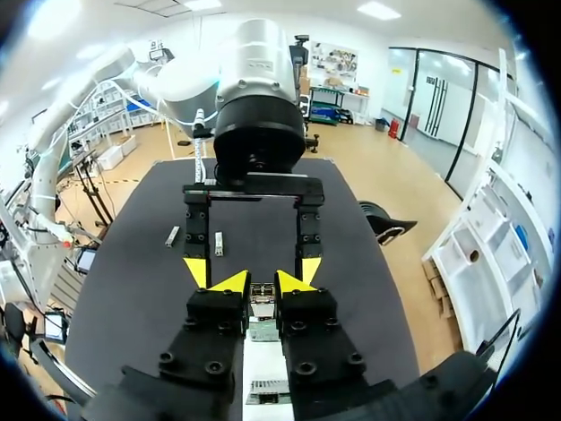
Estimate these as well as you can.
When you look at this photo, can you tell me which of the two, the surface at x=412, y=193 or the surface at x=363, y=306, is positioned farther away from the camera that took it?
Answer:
The surface at x=412, y=193
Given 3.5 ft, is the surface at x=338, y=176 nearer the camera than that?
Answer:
Yes
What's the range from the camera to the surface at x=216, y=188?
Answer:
~0.5 ft
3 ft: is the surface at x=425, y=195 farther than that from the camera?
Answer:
Yes
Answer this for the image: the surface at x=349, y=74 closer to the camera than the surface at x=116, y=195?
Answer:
No
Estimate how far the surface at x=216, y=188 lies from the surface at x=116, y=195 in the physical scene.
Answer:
~7.6 ft
